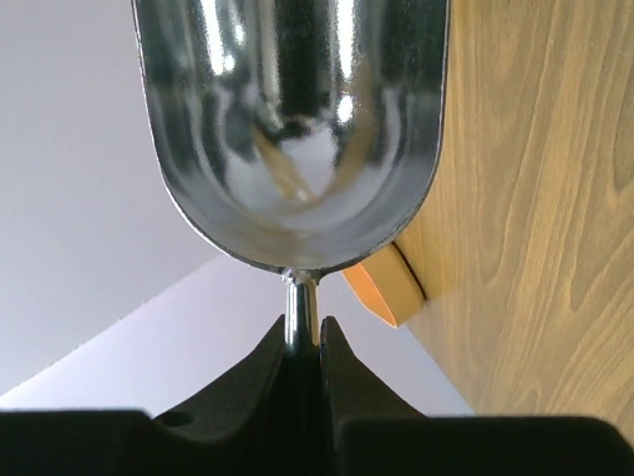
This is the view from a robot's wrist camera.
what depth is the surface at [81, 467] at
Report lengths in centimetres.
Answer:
3.2 centimetres
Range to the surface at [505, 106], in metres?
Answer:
0.218 metres
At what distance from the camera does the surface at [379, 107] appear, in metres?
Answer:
0.102 metres
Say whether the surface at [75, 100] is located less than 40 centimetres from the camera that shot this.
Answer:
no
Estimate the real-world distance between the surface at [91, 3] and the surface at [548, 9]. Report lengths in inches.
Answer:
21.2 inches
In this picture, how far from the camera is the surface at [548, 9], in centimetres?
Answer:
16.8 centimetres
